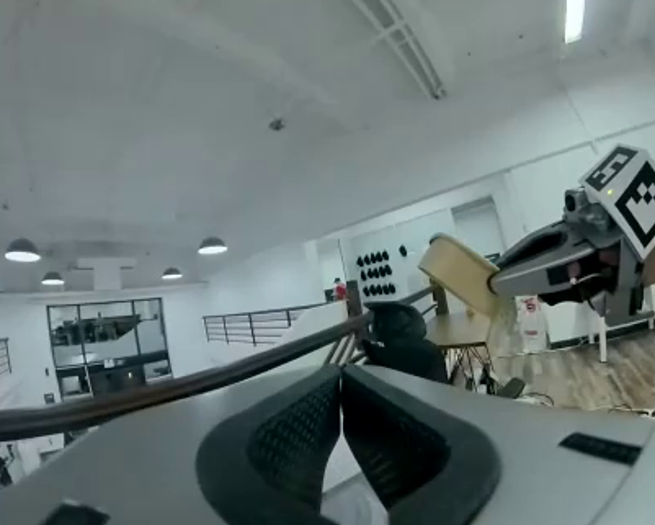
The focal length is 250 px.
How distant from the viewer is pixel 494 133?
2517mm

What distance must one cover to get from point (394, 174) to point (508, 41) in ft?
7.659

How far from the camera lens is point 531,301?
2599mm

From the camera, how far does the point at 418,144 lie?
3.094 meters

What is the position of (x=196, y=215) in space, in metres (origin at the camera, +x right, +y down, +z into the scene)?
(-2.919, -1.018, 5.091)

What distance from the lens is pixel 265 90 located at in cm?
251.9

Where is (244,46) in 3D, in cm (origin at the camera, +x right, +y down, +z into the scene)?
(-85.0, -210.7, 185.9)

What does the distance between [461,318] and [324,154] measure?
3261mm

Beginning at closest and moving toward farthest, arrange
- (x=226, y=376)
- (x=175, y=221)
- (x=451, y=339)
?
1. (x=226, y=376)
2. (x=451, y=339)
3. (x=175, y=221)

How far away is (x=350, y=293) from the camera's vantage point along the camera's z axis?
4.136m

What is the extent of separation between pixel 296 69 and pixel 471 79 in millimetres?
2387

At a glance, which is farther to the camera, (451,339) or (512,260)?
(451,339)

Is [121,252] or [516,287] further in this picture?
[121,252]

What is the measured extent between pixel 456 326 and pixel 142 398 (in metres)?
2.078

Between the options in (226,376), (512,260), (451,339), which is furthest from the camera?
(451,339)

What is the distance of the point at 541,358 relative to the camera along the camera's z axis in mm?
2239

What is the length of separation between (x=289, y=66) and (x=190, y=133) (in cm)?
172.0

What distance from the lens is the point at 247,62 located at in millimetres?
2060

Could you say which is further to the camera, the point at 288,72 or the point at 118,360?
the point at 118,360

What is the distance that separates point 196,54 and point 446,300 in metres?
4.159

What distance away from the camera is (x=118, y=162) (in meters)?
3.030

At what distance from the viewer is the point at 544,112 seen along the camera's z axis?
2.101 metres

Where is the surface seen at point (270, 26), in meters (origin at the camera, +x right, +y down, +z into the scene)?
(-0.565, -2.191, 1.709)
